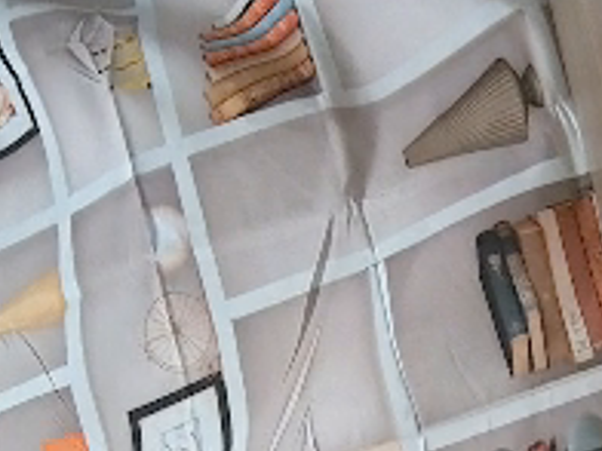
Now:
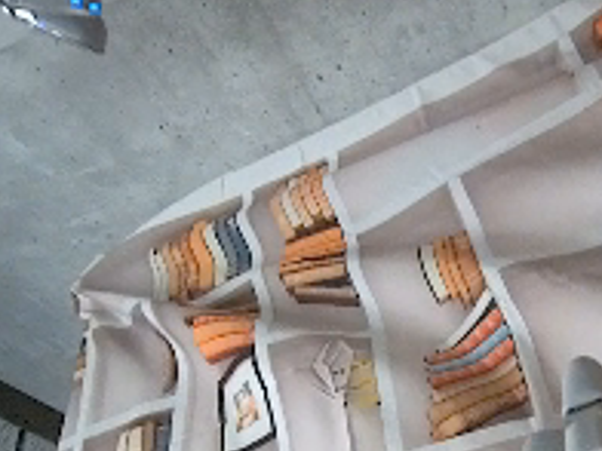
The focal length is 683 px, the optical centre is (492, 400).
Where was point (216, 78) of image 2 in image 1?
out of view
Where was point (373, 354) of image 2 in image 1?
[139, 32]
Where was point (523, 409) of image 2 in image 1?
[310, 87]
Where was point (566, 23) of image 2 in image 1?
out of view
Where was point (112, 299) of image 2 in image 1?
out of view
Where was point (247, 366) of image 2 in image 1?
out of view
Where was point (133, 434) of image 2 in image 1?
out of view
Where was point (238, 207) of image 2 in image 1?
out of view
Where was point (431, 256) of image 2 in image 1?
out of view
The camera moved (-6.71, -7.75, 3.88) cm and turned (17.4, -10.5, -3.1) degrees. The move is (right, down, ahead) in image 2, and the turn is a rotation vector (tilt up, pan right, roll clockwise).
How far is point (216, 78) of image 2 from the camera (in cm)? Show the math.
In image 1: out of view, so can't triangulate
Estimated depth: about 98.3 cm
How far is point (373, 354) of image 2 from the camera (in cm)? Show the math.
In image 1: (139, 32)
Lens distortion: small, but non-square pixels can throw off triangulation
Estimated depth: about 75.7 cm
